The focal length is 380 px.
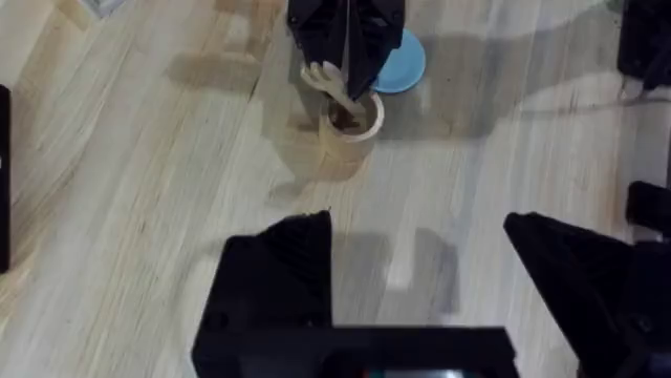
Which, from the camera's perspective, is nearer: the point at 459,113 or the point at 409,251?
the point at 409,251

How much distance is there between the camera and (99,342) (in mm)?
338

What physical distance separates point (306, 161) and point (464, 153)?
0.165m

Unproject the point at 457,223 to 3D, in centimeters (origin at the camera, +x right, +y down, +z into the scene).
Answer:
(12.5, 3.0, 38.2)

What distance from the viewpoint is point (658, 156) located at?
0.413 meters

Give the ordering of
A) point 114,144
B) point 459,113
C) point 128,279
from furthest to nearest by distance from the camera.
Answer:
point 459,113 > point 114,144 > point 128,279

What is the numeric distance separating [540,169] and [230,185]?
320 millimetres

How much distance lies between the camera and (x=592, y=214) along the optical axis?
0.394 meters

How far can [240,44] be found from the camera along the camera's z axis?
408mm

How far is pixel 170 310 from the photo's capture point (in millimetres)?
347

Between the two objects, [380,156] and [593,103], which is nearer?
[380,156]

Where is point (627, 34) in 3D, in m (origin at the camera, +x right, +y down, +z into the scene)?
(0.336, -0.181, 0.435)

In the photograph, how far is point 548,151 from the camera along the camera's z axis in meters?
0.406

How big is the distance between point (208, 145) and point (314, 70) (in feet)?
0.503

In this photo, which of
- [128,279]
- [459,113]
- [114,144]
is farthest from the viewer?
[459,113]

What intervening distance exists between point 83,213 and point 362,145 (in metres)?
0.270

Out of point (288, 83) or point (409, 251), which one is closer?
point (409, 251)

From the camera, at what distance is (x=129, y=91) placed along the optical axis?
390 millimetres

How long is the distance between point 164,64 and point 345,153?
21.4 cm

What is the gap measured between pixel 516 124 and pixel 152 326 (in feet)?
1.355

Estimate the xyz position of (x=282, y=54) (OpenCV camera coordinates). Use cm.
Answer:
(-5.3, -14.8, 40.9)

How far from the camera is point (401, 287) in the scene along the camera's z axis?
36.5cm

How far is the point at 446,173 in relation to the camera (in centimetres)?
39.2
